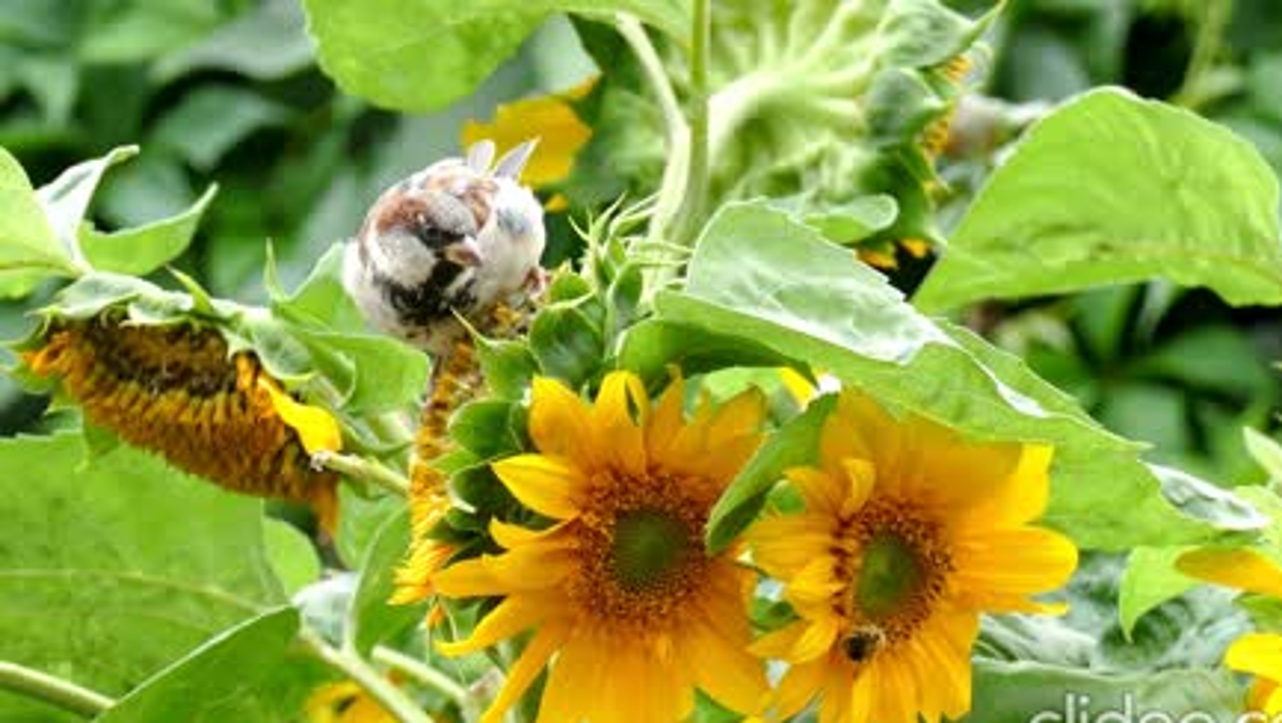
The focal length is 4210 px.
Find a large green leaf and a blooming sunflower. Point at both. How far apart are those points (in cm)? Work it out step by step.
Large green leaf: pixel (913, 365), depth ≈ 136.6 cm
Blooming sunflower: pixel (620, 570), depth ≈ 148.4 cm
Offset in the image plane ≈ 12.1 cm
Depth offset = 148.4 - 136.6 = 11.8 cm
Total distance = √(offset in the image plane² + depth offset²) = √(12.1² + 11.8²) = 16.9 cm
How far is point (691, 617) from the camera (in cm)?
147.7
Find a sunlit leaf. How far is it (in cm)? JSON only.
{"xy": [1117, 211], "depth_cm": 171.5}
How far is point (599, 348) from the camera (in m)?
1.454
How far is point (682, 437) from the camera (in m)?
1.461
